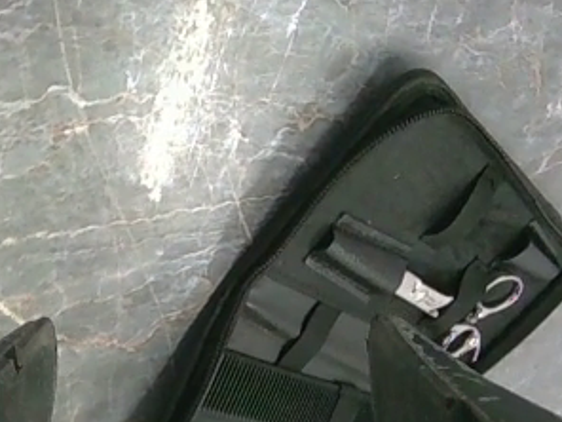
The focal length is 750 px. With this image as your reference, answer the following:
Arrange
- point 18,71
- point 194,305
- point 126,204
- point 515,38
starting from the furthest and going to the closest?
point 515,38 → point 194,305 → point 126,204 → point 18,71

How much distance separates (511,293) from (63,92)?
10.67 inches

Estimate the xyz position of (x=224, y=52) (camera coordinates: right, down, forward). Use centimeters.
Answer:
(-1.7, -4.6, 22.0)

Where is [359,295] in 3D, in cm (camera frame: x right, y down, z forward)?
(3.2, 3.5, 31.3)

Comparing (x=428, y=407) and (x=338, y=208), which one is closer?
(x=428, y=407)

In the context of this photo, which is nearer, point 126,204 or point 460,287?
point 126,204

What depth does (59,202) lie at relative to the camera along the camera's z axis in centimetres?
20.9

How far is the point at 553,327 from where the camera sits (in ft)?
1.613

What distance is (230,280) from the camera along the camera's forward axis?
272mm

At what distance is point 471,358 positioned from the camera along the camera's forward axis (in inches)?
15.91

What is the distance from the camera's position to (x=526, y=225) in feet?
1.172

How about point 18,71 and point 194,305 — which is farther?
point 194,305

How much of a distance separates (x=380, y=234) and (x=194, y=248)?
0.264ft

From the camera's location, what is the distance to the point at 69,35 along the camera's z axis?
0.186 metres

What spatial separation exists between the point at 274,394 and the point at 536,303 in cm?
18.1

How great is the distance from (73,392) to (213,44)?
0.418 feet

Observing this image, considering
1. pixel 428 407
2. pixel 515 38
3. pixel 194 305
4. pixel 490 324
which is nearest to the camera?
pixel 428 407

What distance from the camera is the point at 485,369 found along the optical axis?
0.420 meters

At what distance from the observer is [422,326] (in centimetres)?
35.7

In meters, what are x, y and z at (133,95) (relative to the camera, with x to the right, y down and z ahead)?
(-0.041, -0.032, 0.207)

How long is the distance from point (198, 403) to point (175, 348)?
22 millimetres

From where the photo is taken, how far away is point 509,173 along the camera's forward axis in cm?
31.4

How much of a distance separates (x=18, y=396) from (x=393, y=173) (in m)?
0.184
